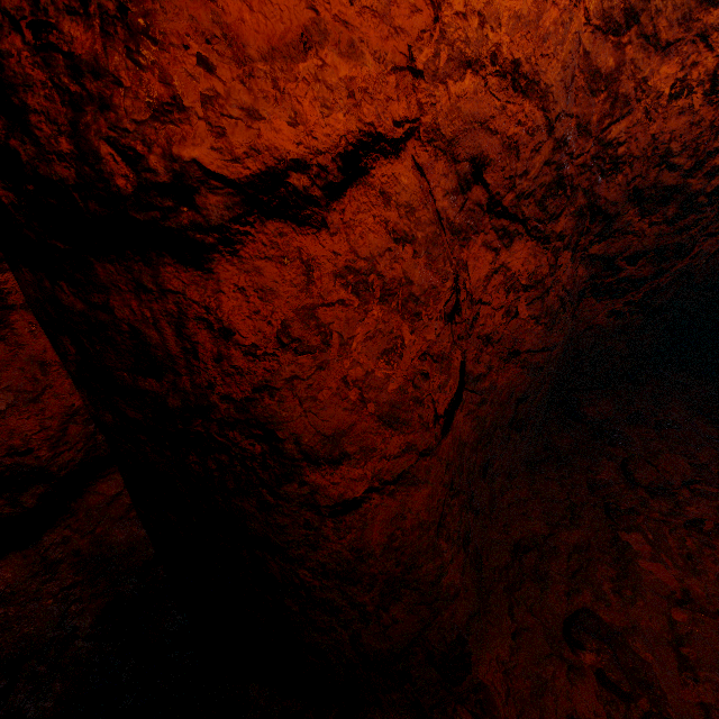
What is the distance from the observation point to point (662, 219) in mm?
2371

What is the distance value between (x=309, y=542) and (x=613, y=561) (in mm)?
1547

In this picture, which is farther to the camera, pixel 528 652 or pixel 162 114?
pixel 528 652

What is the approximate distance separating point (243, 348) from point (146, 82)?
700mm

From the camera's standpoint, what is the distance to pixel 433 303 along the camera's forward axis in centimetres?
159

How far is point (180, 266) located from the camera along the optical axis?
1005 millimetres

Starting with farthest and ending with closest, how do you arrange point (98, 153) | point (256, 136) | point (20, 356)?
point (20, 356)
point (256, 136)
point (98, 153)

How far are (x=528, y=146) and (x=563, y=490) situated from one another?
1.93 metres

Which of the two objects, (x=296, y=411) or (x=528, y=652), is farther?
(x=528, y=652)

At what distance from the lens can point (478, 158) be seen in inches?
61.4

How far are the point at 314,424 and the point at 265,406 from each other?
0.18 meters

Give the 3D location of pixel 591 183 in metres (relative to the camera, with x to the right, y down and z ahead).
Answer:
(1.33, -1.01, 2.06)

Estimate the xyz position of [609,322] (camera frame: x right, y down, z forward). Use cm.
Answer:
(197, -29, 283)

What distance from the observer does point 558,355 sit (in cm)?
257

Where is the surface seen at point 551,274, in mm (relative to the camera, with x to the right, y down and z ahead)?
(1159, -513, 2176)

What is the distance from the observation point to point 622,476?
2.24m

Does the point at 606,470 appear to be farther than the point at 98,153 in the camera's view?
Yes

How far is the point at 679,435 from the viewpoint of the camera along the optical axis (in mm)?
2498

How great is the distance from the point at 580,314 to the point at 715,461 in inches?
48.1

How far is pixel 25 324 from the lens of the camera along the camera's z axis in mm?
1062

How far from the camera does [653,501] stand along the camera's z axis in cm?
204

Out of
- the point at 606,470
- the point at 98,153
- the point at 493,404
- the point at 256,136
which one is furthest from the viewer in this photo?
the point at 606,470

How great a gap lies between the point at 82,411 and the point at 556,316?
8.30 ft
